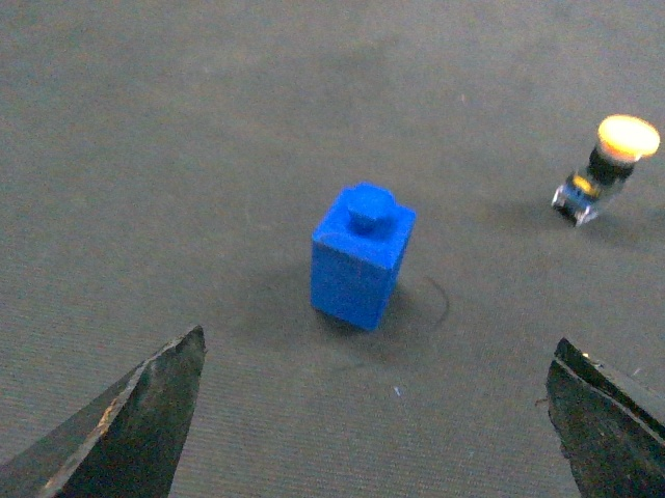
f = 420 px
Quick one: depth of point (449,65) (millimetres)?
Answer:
514
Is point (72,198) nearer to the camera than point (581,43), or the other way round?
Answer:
point (72,198)
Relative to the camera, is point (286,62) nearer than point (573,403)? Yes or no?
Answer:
No.
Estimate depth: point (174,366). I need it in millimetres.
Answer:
89
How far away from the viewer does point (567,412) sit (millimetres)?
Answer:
93
